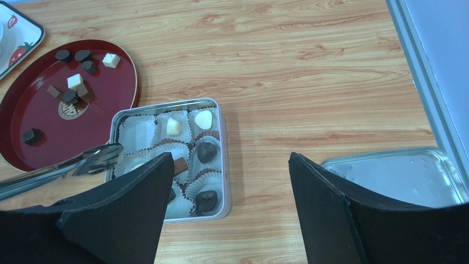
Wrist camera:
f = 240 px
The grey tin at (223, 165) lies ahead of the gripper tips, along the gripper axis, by 0.096 metres.
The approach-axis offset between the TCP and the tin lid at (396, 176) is 0.087 metres.
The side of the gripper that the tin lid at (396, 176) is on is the right.
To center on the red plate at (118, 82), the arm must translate left.
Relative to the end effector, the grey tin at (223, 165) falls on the left.
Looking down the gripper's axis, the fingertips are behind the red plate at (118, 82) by 0.306 metres.
